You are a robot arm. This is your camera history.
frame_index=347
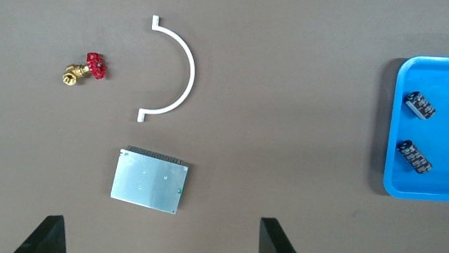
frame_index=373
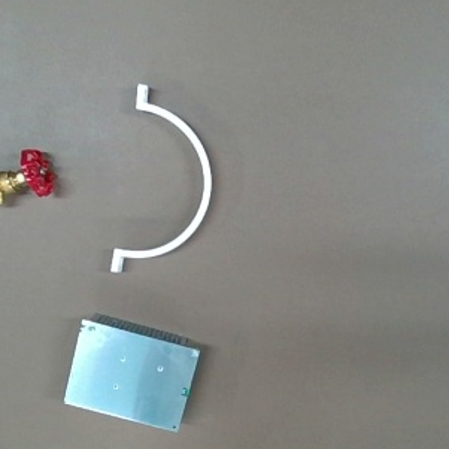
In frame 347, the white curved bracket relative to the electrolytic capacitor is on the left.
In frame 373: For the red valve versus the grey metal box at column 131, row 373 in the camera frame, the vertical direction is up.
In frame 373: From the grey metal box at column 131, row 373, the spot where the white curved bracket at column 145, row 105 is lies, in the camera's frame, 0.018 meters to the right, 0.282 meters up and 0.030 meters back.
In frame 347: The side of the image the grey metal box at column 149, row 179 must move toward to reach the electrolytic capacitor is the right.
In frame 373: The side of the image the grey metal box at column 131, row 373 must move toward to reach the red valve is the left.
